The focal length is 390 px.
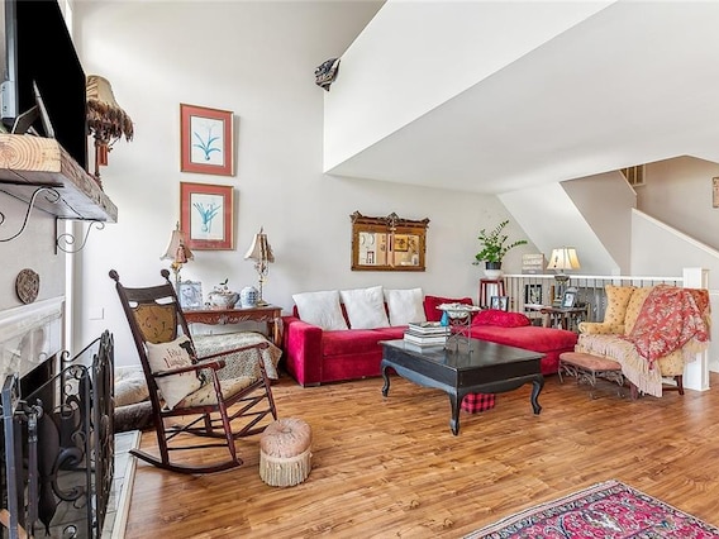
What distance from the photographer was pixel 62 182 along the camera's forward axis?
1.13 m

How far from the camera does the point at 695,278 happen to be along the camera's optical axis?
156 inches

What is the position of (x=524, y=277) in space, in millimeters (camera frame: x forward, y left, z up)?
(6023, -2499, -125)

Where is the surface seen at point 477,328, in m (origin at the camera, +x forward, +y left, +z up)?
(4.63, -1.38, -0.69)

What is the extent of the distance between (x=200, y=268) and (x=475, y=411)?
3.00 meters

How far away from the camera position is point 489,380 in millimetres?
2907

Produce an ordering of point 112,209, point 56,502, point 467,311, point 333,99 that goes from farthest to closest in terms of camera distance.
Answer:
point 333,99 > point 467,311 > point 112,209 > point 56,502

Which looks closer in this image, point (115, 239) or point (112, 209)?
point (112, 209)

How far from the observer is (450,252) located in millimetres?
5709

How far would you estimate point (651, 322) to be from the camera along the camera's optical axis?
3.77 m

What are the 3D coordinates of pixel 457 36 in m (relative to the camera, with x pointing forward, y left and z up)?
(2.59, -0.64, 1.54)

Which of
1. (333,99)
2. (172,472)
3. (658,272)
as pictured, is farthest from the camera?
(658,272)

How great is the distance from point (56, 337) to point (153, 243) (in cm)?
211

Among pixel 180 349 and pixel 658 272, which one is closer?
pixel 180 349

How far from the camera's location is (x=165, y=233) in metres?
3.90

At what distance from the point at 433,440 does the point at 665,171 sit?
21.4 feet

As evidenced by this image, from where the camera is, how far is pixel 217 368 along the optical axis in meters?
2.15

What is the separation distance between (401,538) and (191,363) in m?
1.53

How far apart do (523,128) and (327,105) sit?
2.37 metres

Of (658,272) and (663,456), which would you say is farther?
(658,272)

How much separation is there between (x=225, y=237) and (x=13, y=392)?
327cm

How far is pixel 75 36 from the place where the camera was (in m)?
3.55

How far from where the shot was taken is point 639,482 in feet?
7.18
